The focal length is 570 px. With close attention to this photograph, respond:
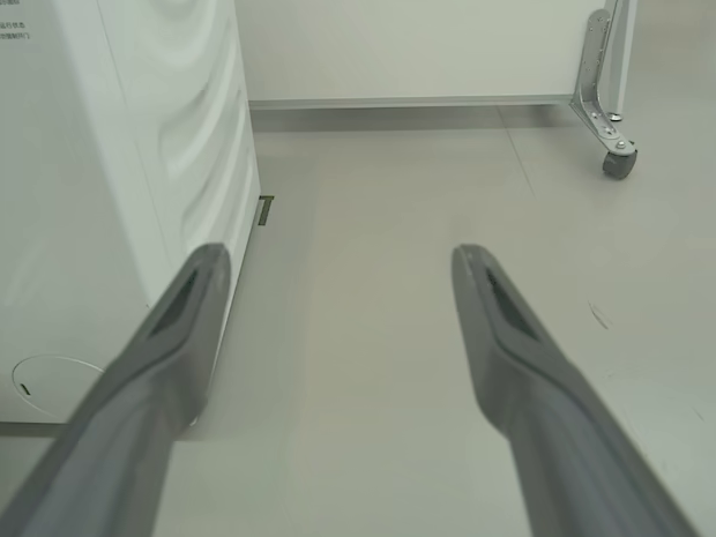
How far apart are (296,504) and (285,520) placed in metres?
0.018

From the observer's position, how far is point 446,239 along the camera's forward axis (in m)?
0.825

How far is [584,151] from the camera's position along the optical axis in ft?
3.333

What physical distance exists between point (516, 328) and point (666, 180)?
3.178ft

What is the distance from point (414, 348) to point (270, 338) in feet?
0.562

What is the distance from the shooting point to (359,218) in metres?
0.870

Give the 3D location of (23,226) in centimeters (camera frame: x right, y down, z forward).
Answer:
(-24.6, -3.1, 39.3)

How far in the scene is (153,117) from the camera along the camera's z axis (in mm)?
441

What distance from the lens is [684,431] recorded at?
579mm

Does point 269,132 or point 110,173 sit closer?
point 110,173

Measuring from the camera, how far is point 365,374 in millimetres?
638

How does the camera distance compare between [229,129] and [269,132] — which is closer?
[229,129]

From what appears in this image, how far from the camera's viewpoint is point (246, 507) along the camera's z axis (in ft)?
1.709

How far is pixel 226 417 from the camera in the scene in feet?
1.956

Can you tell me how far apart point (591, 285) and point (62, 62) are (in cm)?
65.1

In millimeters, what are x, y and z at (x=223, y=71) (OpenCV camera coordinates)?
(-166, -241, 669)

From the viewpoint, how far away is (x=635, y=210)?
2.864ft

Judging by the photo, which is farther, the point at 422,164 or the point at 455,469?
the point at 422,164

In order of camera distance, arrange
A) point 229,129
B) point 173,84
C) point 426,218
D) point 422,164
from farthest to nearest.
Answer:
point 422,164 > point 426,218 > point 229,129 > point 173,84

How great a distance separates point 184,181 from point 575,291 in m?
0.502

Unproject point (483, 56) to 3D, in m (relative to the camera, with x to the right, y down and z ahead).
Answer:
(0.210, -0.366, 0.974)

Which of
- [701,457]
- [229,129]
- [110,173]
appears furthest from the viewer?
[229,129]

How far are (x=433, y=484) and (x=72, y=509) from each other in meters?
0.518
